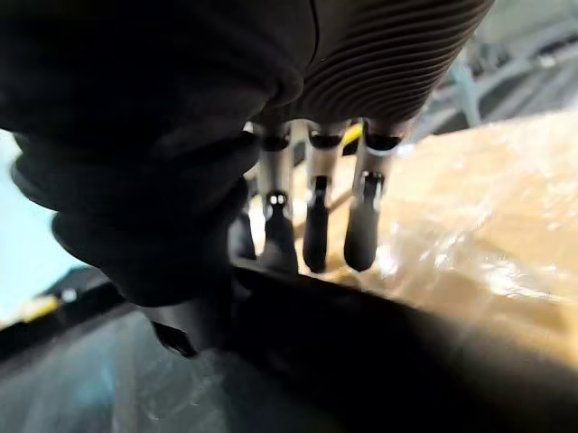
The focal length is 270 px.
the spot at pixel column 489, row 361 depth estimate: 0.050 m.
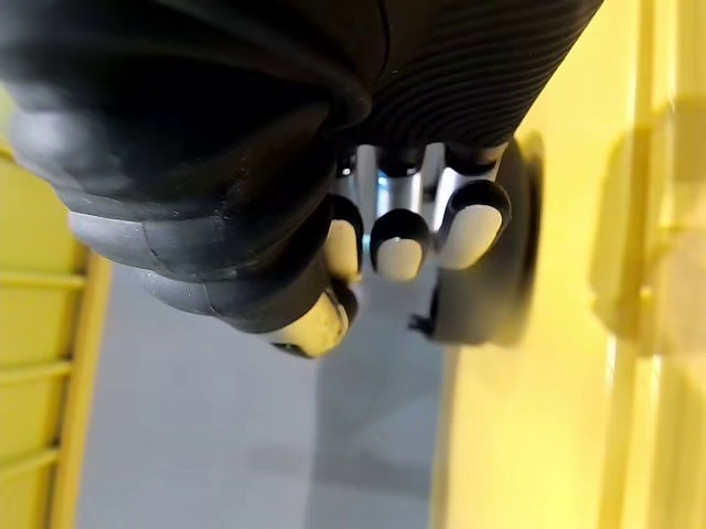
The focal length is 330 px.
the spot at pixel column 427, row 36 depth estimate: 0.064 m.
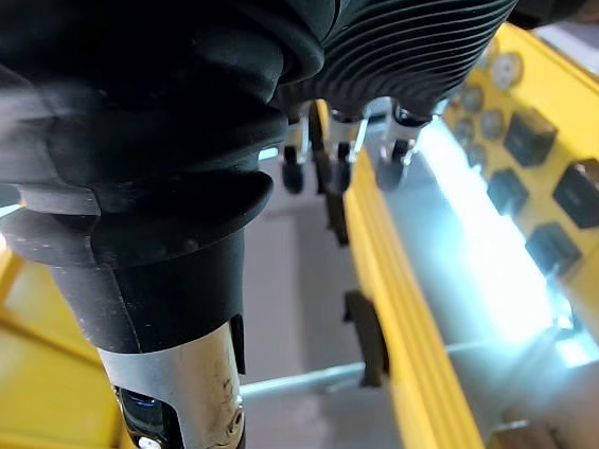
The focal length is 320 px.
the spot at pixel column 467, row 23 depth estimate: 0.094 m.
